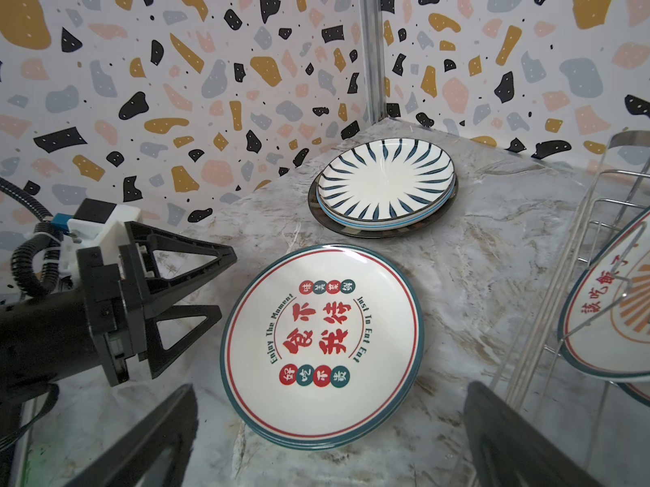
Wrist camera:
Query: Of point (x=40, y=28) and the flat lettered plates at (x=323, y=341), which has the smaller depth? Reply in plain English.
Result: The flat lettered plates at (x=323, y=341) is nearer.
Query: Is point (x=596, y=367) more than 40 cm from where the picture was taken?
Result: no
Query: Measure the straight-line distance from the flat lettered plates at (x=323, y=341) to the striped plates at (x=386, y=181). Reply in plain English.
Result: Close to 25.1 cm.
Query: Checking: how far is the striped plates at (x=386, y=181) from my camera right now? Reply in plain English.
Result: Around 41.7 cm.
Query: Between point (x=532, y=279) and point (x=74, y=202), which is at greater depth? Reply in plain English.
Result: Point (x=74, y=202) is more distant.
